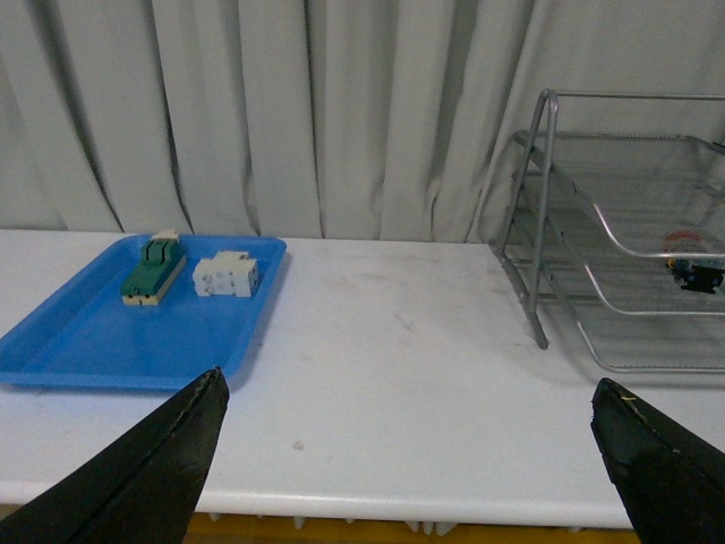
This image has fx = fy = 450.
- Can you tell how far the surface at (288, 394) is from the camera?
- Roughly 18.0 inches
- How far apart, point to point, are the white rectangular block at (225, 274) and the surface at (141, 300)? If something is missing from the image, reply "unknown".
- Roughly 4.5 inches
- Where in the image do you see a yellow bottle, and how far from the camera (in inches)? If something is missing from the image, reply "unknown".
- unknown
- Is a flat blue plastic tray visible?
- Yes
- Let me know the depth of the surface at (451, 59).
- Roughly 23.9 inches
